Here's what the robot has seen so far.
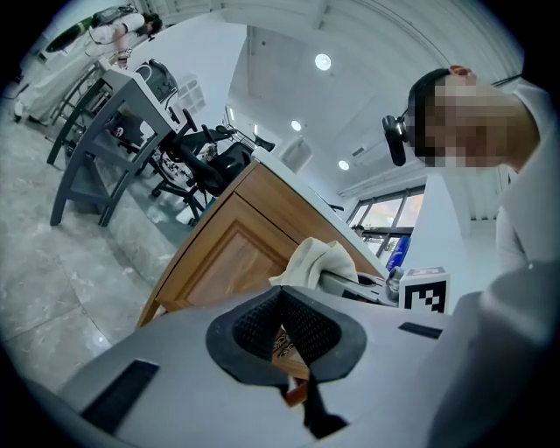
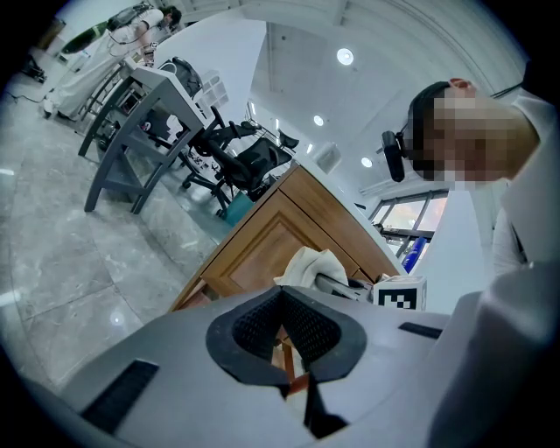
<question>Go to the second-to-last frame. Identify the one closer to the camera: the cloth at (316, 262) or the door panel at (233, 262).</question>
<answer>The cloth</answer>
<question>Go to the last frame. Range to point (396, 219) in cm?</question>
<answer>Around 400.6 centimetres</answer>
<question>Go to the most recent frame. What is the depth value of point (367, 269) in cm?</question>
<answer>Around 29.7 centimetres</answer>
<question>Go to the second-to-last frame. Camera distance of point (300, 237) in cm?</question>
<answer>Around 24.9 centimetres</answer>
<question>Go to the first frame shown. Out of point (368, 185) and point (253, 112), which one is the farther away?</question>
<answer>Point (253, 112)</answer>
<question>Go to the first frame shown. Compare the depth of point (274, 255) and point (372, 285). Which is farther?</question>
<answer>Point (274, 255)</answer>
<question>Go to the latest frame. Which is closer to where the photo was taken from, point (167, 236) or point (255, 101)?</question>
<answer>Point (167, 236)</answer>
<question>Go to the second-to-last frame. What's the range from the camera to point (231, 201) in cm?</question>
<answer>Around 23.0 centimetres</answer>
